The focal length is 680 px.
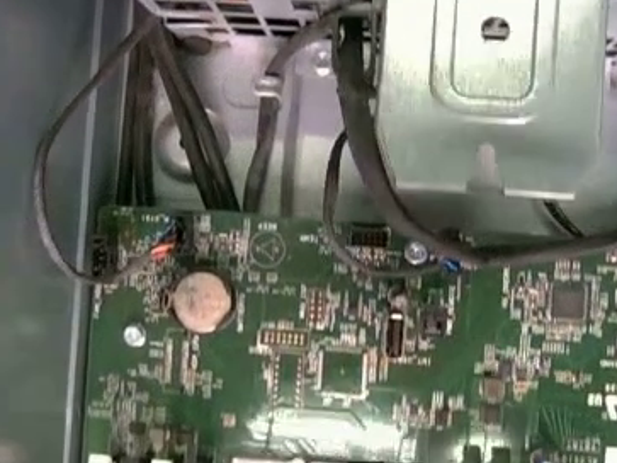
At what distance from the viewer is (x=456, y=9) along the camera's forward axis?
144 mm

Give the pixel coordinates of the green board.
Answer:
(300, 363)

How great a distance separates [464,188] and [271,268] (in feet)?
0.33

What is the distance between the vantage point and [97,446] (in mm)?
237

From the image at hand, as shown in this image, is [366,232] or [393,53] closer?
[393,53]

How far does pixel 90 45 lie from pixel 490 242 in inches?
5.88

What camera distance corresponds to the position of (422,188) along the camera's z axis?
0.15m

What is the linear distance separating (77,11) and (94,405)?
13.2 centimetres

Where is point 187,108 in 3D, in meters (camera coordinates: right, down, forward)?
(-0.043, -0.044, 0.239)

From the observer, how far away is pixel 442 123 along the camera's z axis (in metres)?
0.14

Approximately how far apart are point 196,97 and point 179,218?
0.05 meters

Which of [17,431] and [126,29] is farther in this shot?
[126,29]

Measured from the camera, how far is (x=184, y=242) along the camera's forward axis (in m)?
0.23

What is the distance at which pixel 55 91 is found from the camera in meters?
0.20

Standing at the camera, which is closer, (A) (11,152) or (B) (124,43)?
(A) (11,152)

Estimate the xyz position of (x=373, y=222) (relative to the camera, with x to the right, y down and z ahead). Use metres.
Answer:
(0.022, -0.003, 0.228)

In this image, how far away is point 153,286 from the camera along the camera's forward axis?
0.23m

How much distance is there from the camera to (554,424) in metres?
0.22
